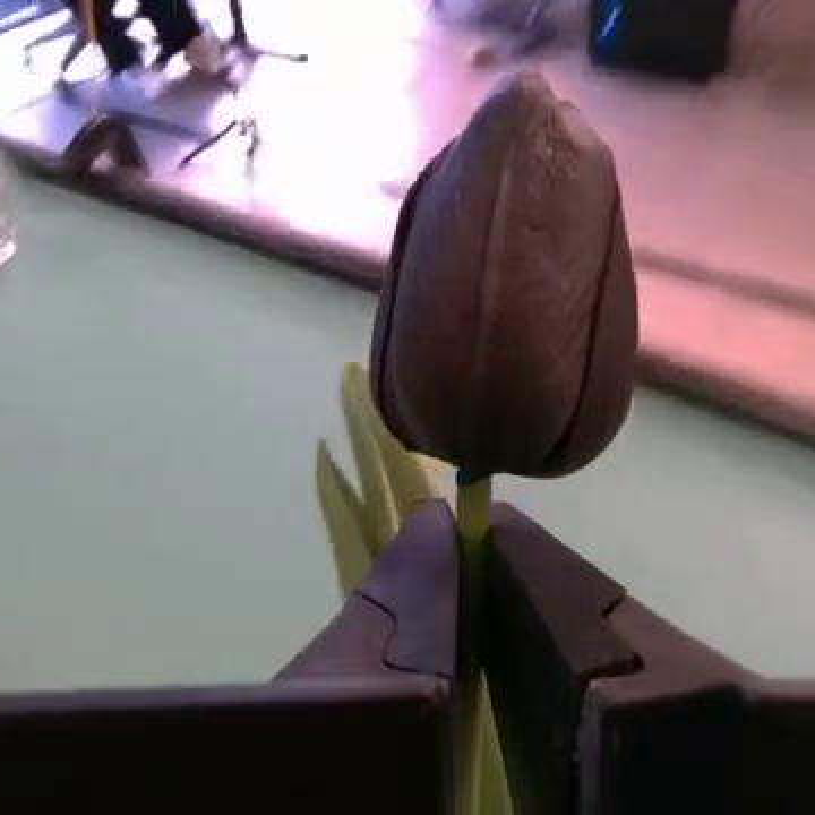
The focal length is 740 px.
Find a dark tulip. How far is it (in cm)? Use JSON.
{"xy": [501, 365], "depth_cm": 8.4}
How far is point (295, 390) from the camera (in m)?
0.405
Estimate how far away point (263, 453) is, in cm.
37.4
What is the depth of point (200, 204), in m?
0.529
